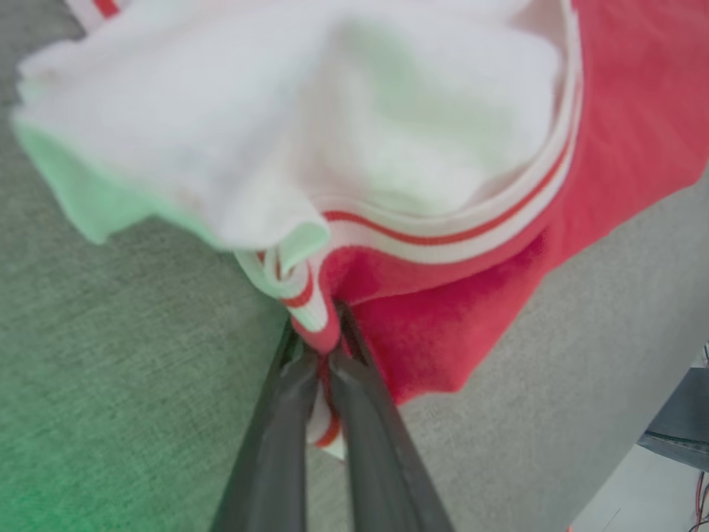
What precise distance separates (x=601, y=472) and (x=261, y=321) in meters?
0.24

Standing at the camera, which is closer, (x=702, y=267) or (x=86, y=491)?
(x=86, y=491)

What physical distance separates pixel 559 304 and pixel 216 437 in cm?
13.9

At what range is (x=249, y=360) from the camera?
3.45 inches

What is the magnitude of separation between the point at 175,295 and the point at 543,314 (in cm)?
13.5

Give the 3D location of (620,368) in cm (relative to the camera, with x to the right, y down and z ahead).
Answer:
(14.2, 5.5, 19.7)

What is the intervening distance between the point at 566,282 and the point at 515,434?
66 mm

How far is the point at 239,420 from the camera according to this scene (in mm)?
87

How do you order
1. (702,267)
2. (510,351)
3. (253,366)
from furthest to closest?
(702,267) > (510,351) > (253,366)

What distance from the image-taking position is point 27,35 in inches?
2.51

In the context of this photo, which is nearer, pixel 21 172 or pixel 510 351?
pixel 21 172

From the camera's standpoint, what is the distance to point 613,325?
0.18 meters

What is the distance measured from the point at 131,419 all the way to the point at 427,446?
0.301 feet

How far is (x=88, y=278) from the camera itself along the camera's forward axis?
7.0cm

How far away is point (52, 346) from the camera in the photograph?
0.219ft

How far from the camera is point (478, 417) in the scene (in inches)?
5.32

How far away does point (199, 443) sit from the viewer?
0.08m

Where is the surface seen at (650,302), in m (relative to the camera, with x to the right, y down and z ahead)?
(0.163, 0.020, 0.206)

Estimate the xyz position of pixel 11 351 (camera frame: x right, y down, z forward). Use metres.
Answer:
(-0.067, 0.017, 0.063)

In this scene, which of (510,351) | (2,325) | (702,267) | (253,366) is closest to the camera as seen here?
(2,325)

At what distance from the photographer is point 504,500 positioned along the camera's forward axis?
0.15m

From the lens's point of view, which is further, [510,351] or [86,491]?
[510,351]

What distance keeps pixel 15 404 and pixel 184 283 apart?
0.133 ft
